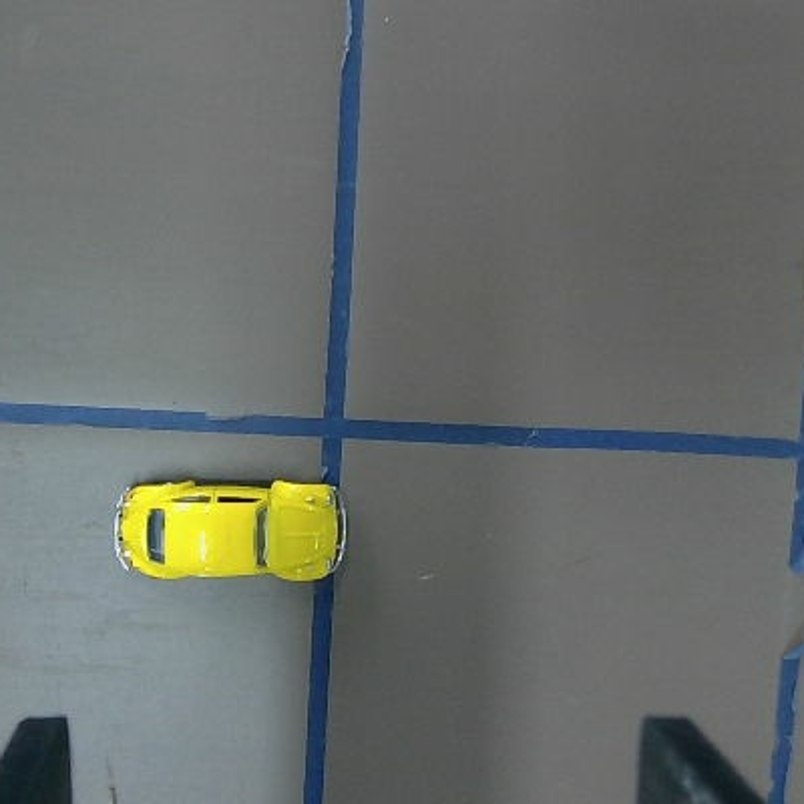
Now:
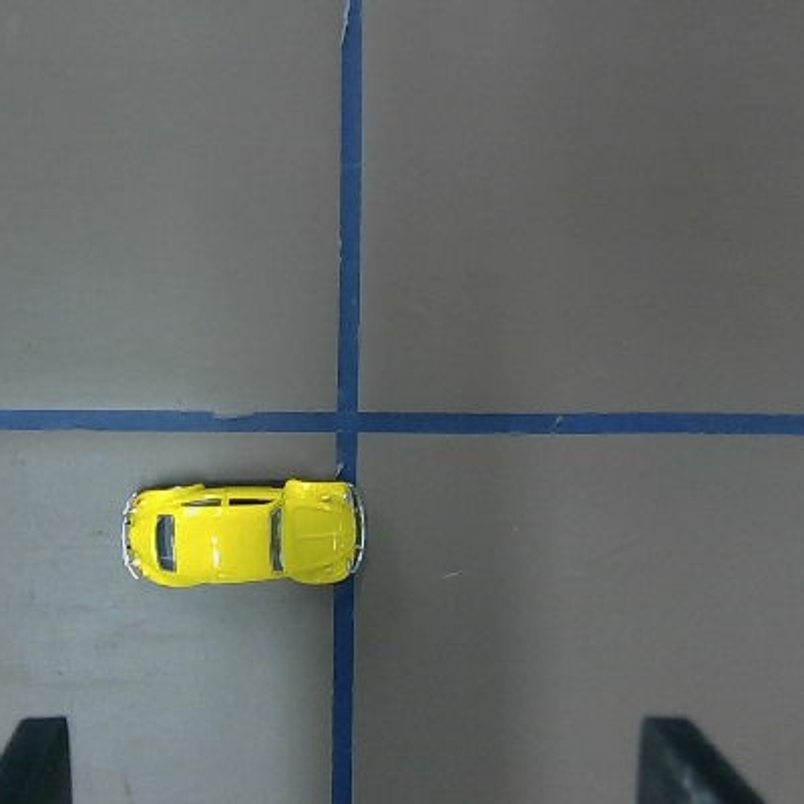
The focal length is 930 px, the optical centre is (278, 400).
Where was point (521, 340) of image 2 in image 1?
[501, 357]
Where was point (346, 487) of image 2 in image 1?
[330, 490]
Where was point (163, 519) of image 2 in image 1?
[154, 513]
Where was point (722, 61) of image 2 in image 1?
[701, 100]
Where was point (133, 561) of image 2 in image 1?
[124, 553]
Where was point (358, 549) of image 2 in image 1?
[339, 549]
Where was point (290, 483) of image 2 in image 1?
[277, 484]
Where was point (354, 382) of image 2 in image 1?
[341, 391]
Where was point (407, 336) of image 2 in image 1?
[393, 349]
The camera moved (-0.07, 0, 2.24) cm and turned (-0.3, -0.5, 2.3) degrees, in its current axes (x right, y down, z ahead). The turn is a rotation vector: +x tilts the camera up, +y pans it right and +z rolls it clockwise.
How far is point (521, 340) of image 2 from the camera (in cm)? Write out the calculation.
Match in image 1: (501, 357)
Lens distortion: small
Without the rotation = (501, 357) rotated by (0.3, 0.5, -2.3) degrees = (508, 343)
Disparity in x = 508 - 521 = -13 px
Pixels from centre = 508 - 278 = 230 px
Depth = (focal length * move right - pixels from centre * move ahead) / disparity = (930 * (-0.07) - 230 * 2.24) / (-13) = (-65.1 - 515.2) / (-13) = -580.3 / (-13) = 44.6 cm
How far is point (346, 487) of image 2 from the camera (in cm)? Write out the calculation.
Match in image 1: (330, 490)
Lens distortion: small
Without the rotation = (330, 490) rotated by (0.3, 0.5, -2.3) degrees = (342, 483)
Disparity in x = 342 - 346 = -4 px, too small to triangulate
Depth: about 43.7 cm
